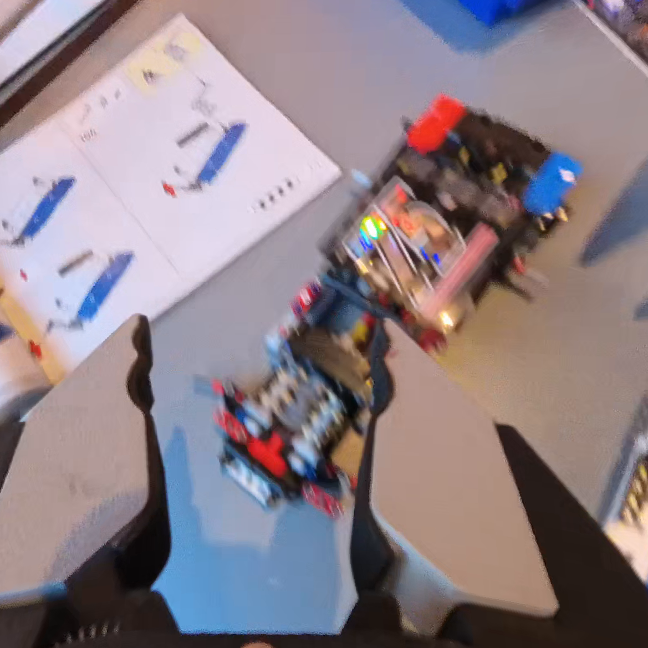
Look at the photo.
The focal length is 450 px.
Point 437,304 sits 221mm from the camera.
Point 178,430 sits 265mm from the camera.
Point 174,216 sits 312mm from the camera.
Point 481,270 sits 227mm from the camera.
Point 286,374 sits 242mm from the camera.
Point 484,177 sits 262mm from the camera.
